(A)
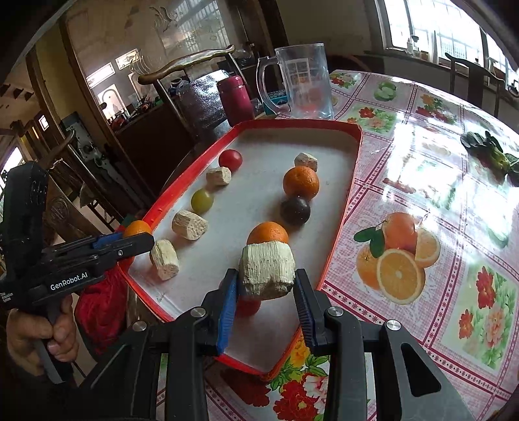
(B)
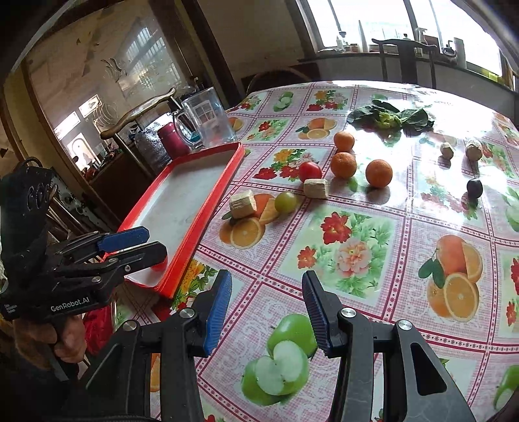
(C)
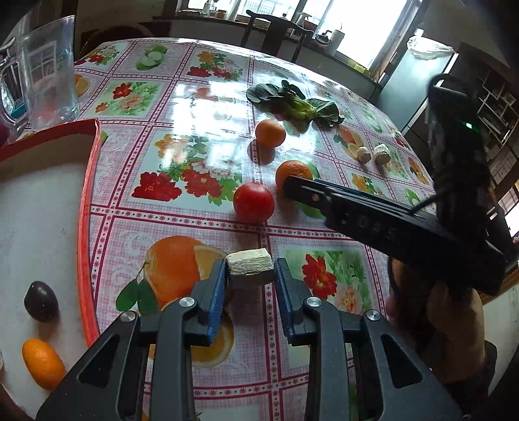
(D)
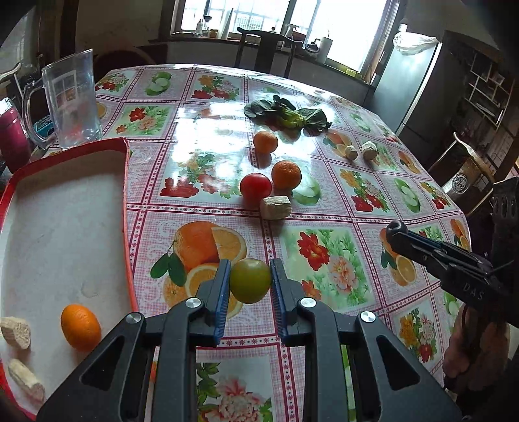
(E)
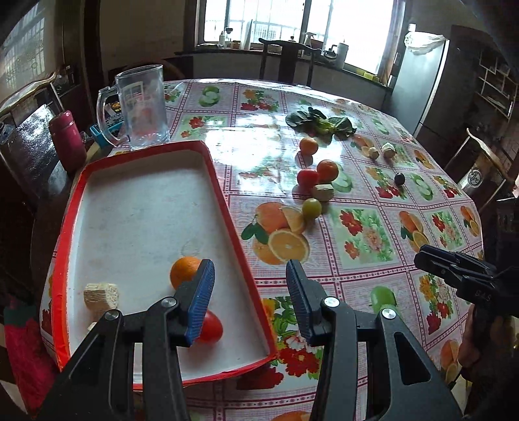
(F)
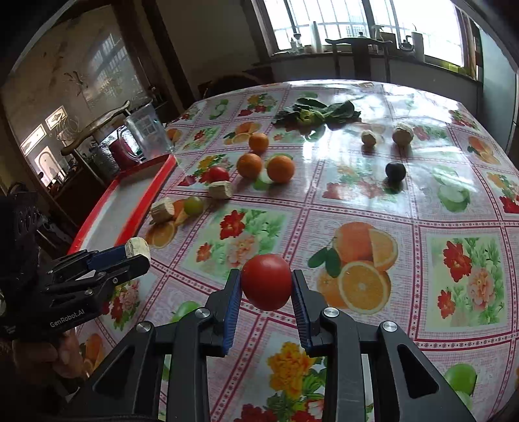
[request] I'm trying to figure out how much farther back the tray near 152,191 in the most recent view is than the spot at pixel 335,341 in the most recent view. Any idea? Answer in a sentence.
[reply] The tray near 152,191 in the most recent view sits deeper in the scene than the spot at pixel 335,341 in the most recent view, by 247 mm.
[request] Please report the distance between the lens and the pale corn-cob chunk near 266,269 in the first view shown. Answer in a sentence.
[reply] Looking through the camera, the pale corn-cob chunk near 266,269 in the first view shown is about 106 mm away.
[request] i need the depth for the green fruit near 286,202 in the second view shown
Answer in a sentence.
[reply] Looking through the camera, the green fruit near 286,202 in the second view shown is about 227 mm away.
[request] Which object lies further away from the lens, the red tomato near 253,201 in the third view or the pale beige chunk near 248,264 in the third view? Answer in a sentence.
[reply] Of the red tomato near 253,201 in the third view and the pale beige chunk near 248,264 in the third view, the one farther from the camera is the red tomato.
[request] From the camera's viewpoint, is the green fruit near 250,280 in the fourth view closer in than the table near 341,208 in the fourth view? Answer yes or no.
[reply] Yes.
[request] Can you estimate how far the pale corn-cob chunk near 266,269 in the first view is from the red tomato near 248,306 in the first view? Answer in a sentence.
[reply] The vector from the red tomato near 248,306 in the first view to the pale corn-cob chunk near 266,269 in the first view has a length of 42 mm.
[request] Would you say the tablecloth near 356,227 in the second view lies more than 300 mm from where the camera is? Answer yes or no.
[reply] No.
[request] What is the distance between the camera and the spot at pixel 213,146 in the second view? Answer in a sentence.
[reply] Along the camera's viewing axis, the spot at pixel 213,146 in the second view is 430 mm out.
